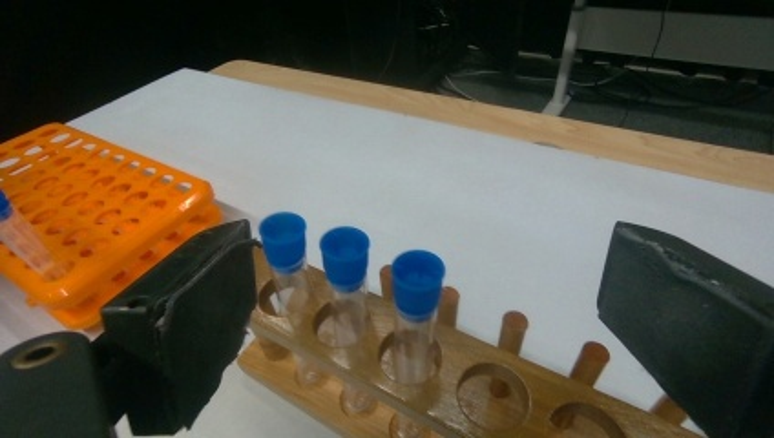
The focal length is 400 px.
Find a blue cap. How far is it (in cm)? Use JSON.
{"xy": [345, 241], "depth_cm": 13.3}
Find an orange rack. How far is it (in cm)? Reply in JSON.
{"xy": [114, 207], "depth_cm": 28.4}
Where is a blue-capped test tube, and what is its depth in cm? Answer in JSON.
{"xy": [417, 265], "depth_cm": 12.3}
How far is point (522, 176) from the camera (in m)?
0.35
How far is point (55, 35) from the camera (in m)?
0.96
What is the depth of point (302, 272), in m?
0.15
